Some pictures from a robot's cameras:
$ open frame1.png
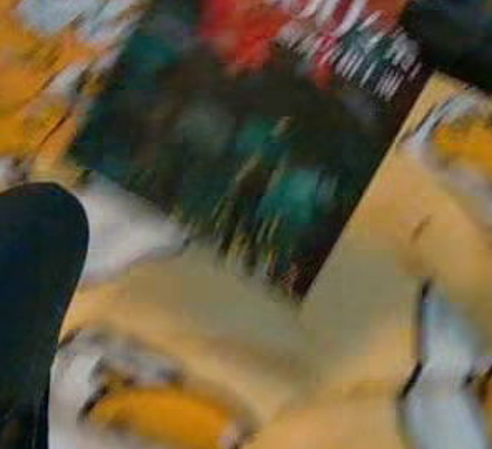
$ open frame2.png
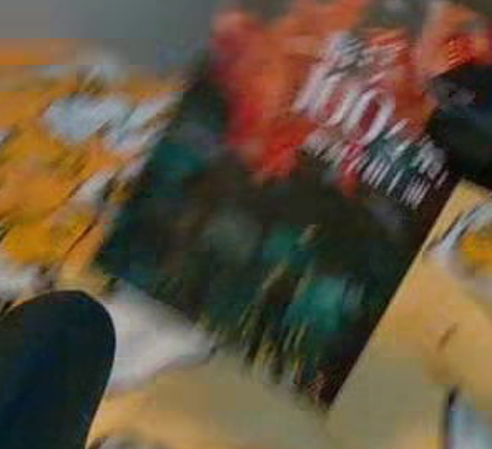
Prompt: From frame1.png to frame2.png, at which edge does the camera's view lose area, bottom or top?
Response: bottom

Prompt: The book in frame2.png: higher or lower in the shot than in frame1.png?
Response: lower

